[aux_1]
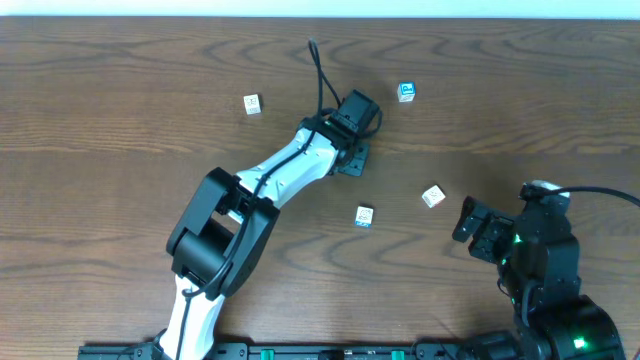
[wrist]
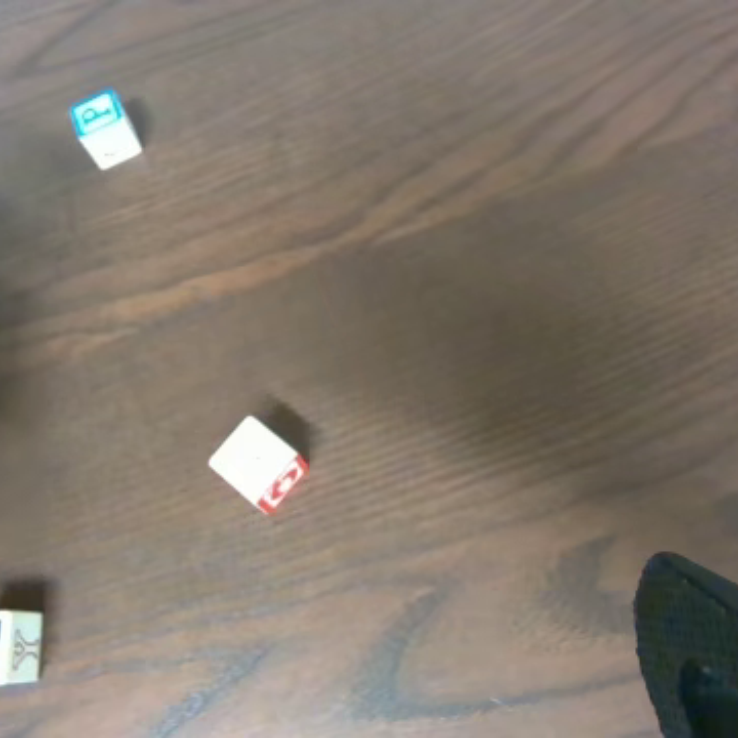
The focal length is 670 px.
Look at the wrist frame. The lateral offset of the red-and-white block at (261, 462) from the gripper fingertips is 2.0 cm left.
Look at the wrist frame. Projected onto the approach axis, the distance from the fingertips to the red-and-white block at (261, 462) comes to 18.3 cm.
